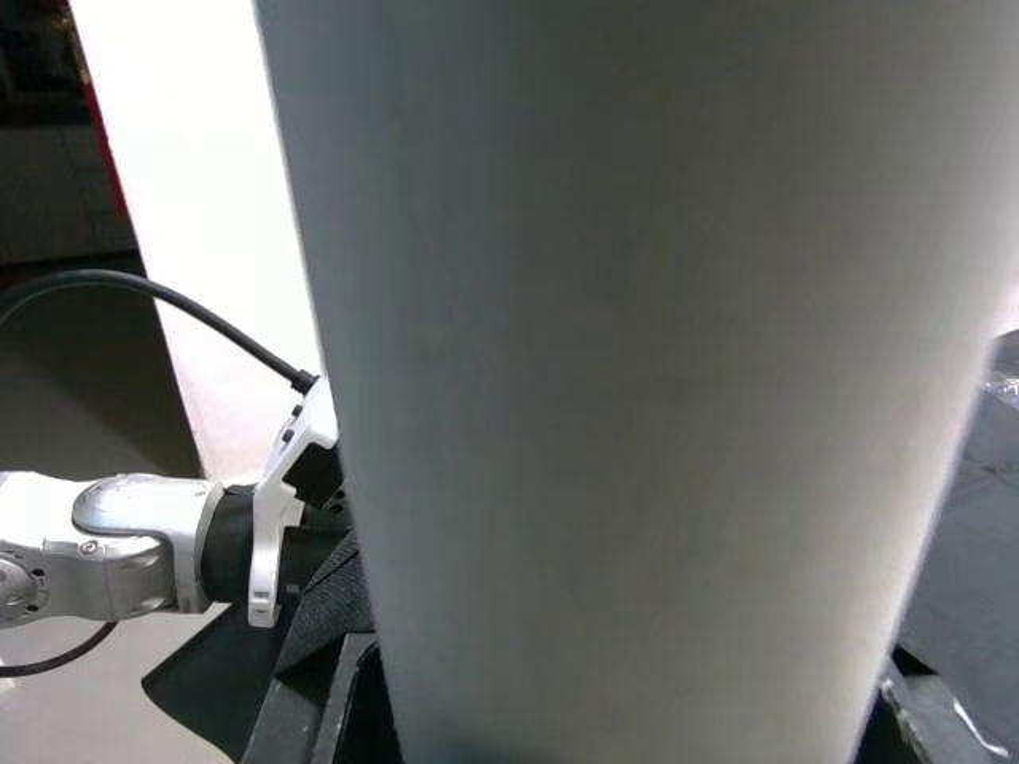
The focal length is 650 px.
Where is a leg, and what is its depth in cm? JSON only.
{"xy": [637, 368], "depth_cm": 4.4}
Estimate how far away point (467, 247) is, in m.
0.04
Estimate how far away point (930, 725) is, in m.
0.06
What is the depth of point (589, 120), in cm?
3.9
